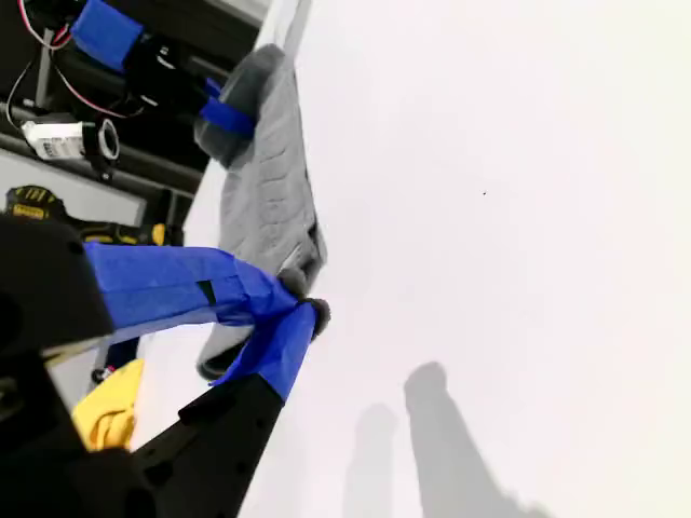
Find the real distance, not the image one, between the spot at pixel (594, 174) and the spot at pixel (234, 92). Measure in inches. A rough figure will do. 19 in.
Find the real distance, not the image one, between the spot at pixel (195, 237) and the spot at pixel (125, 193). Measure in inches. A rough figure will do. 113 in.
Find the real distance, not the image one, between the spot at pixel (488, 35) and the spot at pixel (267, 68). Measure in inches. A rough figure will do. 15 in.
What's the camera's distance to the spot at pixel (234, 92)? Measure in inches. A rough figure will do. 21 in.
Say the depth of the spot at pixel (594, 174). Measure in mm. 136 mm.
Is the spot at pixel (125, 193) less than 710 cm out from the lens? Yep.
